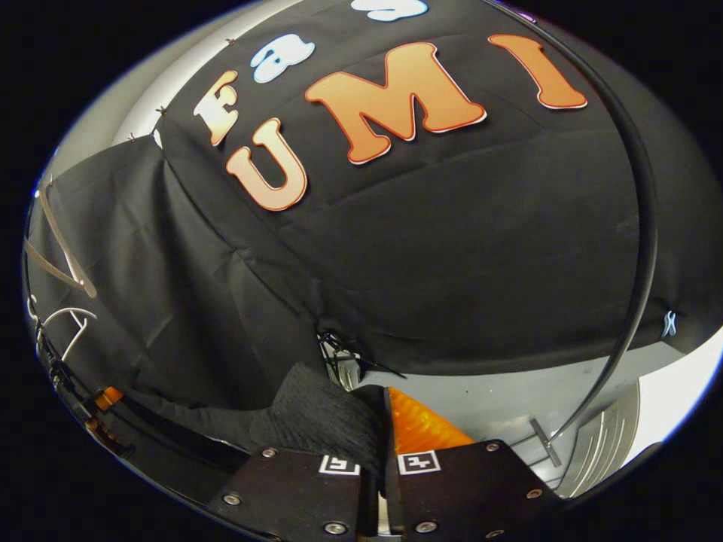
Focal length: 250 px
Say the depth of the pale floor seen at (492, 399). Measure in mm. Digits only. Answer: 867
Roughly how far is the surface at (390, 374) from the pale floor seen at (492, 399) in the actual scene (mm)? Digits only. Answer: 638
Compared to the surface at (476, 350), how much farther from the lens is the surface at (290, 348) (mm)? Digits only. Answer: 211
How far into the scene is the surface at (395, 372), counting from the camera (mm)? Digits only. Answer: 1238
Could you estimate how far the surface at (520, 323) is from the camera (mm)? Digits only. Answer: 744
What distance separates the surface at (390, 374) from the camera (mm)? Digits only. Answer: 1322
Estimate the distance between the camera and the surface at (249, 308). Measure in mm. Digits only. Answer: 1029
